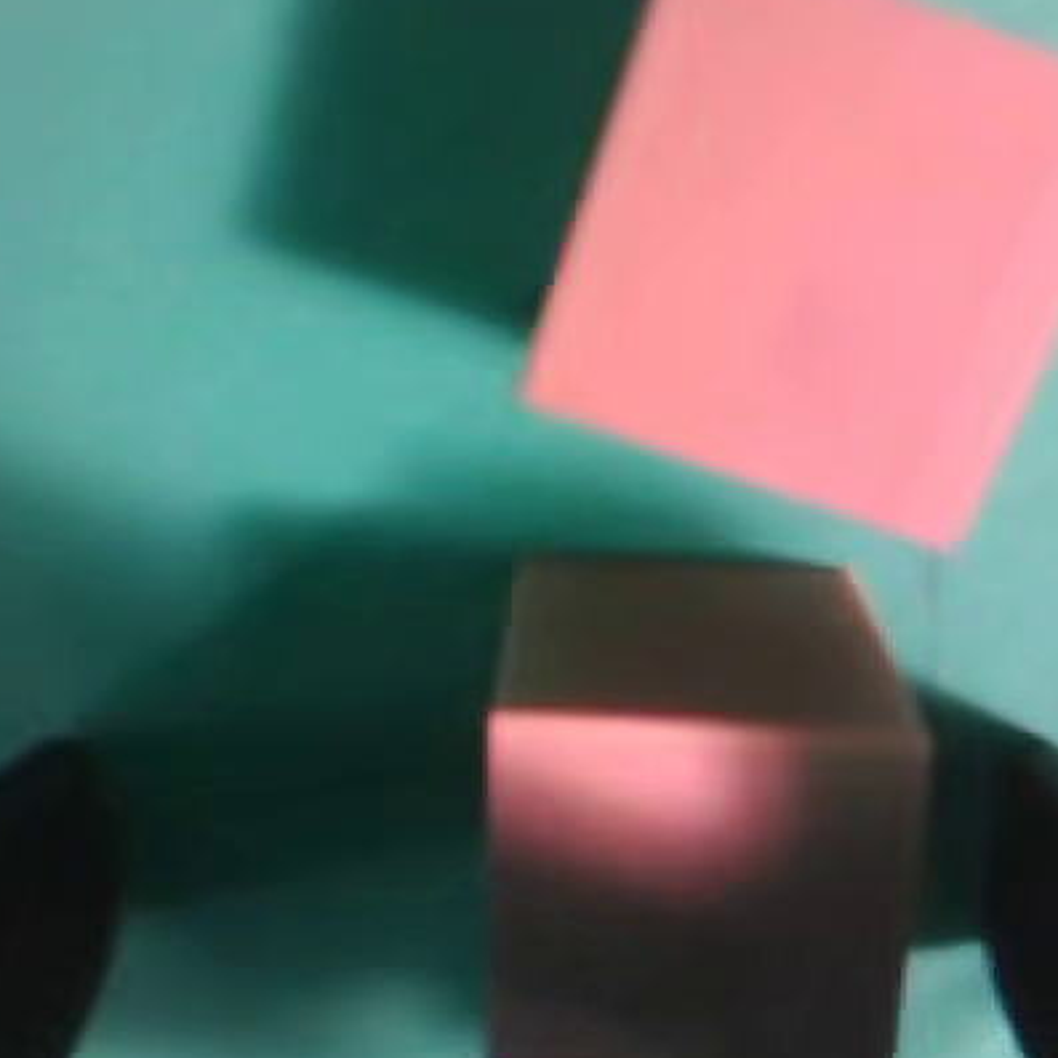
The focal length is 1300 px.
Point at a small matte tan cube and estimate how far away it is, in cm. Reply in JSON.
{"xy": [710, 750], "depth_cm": 8.8}
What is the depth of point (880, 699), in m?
0.091
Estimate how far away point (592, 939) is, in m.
0.092
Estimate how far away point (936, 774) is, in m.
0.121
